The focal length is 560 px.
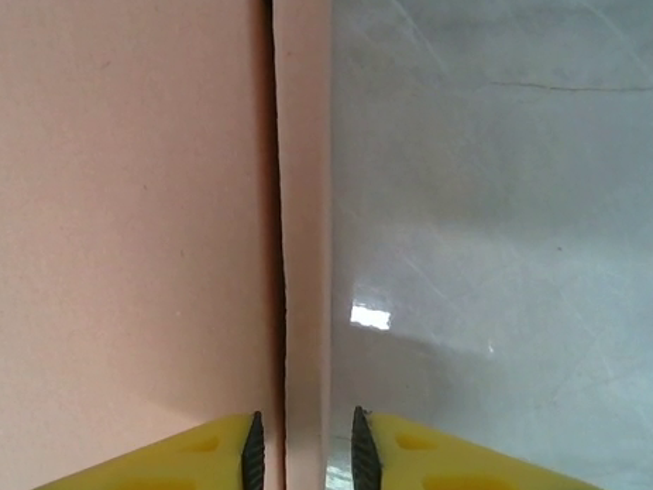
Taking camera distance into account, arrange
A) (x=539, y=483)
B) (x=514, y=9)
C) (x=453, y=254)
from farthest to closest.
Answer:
(x=453, y=254), (x=514, y=9), (x=539, y=483)

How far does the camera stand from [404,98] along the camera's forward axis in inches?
4.31

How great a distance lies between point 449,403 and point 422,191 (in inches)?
2.22

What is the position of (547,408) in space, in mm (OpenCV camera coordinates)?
(54, 40, 137)

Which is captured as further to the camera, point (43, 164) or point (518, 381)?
point (518, 381)

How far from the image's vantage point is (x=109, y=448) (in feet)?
0.437

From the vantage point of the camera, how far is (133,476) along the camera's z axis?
0.069 meters

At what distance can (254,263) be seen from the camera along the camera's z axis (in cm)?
11.7

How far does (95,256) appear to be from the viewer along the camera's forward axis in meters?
0.118

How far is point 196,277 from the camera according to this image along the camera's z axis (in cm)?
11.8

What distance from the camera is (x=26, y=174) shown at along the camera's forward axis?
0.114 meters

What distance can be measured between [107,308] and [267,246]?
0.040 meters

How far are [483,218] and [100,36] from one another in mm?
86

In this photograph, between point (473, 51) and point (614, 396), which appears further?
point (614, 396)

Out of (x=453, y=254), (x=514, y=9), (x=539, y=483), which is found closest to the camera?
(x=539, y=483)

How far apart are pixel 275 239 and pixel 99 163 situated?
0.040 meters

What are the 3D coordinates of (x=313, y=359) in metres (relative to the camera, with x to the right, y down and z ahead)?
(-0.003, 0.026, 0.125)

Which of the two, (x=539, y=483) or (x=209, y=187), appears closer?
(x=539, y=483)

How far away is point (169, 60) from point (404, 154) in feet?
0.165

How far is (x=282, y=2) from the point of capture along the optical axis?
10.0cm

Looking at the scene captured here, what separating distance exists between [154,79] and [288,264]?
4.6 centimetres

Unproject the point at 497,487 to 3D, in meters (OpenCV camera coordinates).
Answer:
(0.021, 0.030, 0.069)

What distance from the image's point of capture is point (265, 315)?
121 mm
